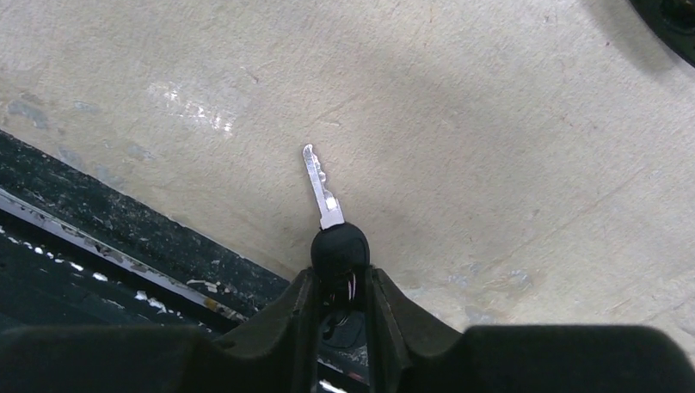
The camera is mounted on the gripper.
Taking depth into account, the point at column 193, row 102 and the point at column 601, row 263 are 16.8 cm apart.
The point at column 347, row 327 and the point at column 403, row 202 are 5.6 cm apart.
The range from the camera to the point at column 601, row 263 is 15.0 cm.
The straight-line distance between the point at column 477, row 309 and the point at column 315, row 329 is 7.2 cm.
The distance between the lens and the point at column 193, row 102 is 12.7 cm.
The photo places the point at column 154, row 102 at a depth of 12.7 cm.
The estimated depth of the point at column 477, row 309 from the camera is 15.8 cm.
